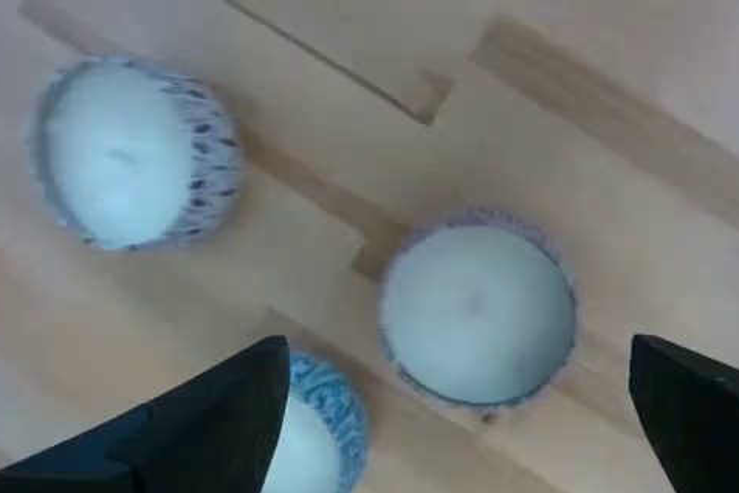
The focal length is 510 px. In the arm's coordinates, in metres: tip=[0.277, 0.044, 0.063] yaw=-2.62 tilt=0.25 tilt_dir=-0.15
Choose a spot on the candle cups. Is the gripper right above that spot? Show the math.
Candle cups: at (476, 307)
Where the gripper would land: (487, 310)
Offset right in the picture ≈ -0.003 m
Offset up in the picture ≈ 0.001 m
Picture right, in the arm's axes = (cos(yaw), sin(yaw)) = (cos(-2.62), sin(-2.62)) = (-0.867, -0.498)
Picture up, in the arm's axes = (-sin(yaw), cos(yaw)) = (0.498, -0.867)
Move = offset right × picture right + offset up × picture up = -0.003 × (-0.867, -0.498) + 0.001 × (0.498, -0.867) = (0.003, 0.001) m
New position = tip + move = (0.277, 0.044) + (0.003, 0.001) = (0.280, 0.045) m
Distance to move = √(0.003² + 0.001²) = 0.003 m
Lined up (within 0.02 m)? 0.003 < 0.02, so yes
